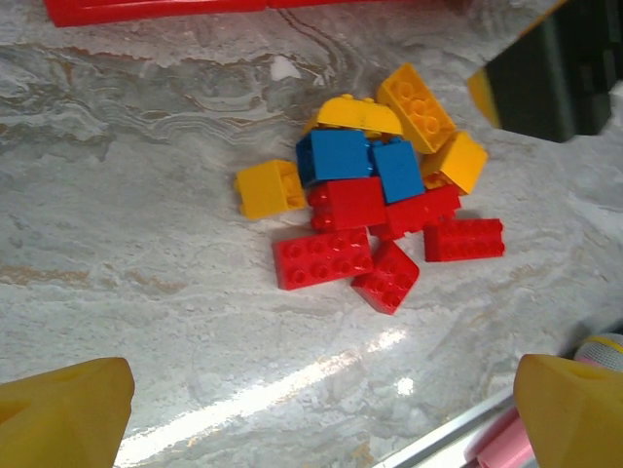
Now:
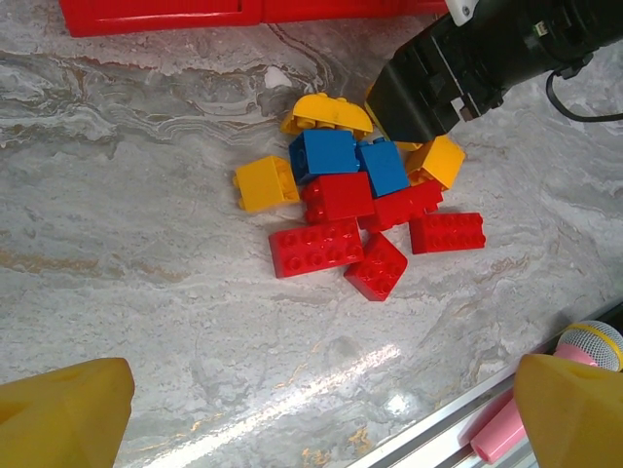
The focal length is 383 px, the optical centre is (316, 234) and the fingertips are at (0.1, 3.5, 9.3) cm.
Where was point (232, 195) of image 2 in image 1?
[232, 199]
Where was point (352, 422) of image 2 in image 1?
[355, 437]
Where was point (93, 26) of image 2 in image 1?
[79, 15]
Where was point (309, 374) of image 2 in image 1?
[310, 389]
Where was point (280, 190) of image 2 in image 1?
[284, 198]
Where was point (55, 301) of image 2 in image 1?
[45, 314]
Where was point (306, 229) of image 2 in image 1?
[311, 239]
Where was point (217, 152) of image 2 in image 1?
[218, 152]
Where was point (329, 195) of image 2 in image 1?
[337, 203]
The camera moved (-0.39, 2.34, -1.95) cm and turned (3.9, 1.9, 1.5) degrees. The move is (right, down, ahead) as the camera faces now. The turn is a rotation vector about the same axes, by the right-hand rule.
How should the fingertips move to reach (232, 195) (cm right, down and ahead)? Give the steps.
Same point in image 1: (232, 199)
Lens distortion: small
Without the rotation = (232, 199) rotated by (-3.9, -1.9, -1.5) degrees = (218, 227)
Disparity in y = 227 − 195 = 32 px
Pixels from centre = 227 − 234 = -7 px
Depth = (focal length × move down − pixels from centre × move ahead) ÷ disparity = (383 × 2.34 − (-7) × (-1.95)) ÷ 32 = (896.22 − 13.65) ÷ 32 = 882.57 ÷ 32 = 27.6 cm
Right of the camera = (x − centre x) × depth ÷ focal length = (232 − 316) × 27.6 ÷ 383 = -6.1 cm
Down from the camera = (y − centre y) × depth ÷ focal length = (195 − 234) × 27.6 ÷ 383 = -2.8 cm
From the fingertips = (right, down, depth) − fingertips = (-6.1, -2.8, 27.6) − (0.1, 3.5, 9.3) = (-6.2, -6.3, 18.3) cm
Is that point where the fingertips would close? no
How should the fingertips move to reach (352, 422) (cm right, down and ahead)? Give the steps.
Same point in image 1: (355, 437)
Lens distortion: small
Without the rotation = (355, 437) rotated by (-3.9, -1.9, -1.5) degrees = (349, 470)
Disparity in y = 470 − 422 = 48 px
Pixels from centre = 470 − 234 = 236 px
Depth = (focal length × move down − pixels from centre × move ahead) ÷ disparity = (383 × 2.34 − 236 × (-1.95)) ÷ 48 = (896.22 − (-460.2)) ÷ 48 = 1356.42 ÷ 48 = 28.3 cm
Right of the camera = (x − centre x) × depth ÷ focal length = (352 − 316) × 28.3 ÷ 383 = 2.7 cm
Down from the camera = (y − centre y) × depth ÷ focal length = (422 − 234) × 28.3 ÷ 383 = 13.9 cm
From the fingertips = (right, down, depth) − fingertips = (2.7, 13.9, 28.3) − (0.1, 3.5, 9.3) = (2.6, 10.4, 19.0) cm
Is that point where the fingertips would close? no
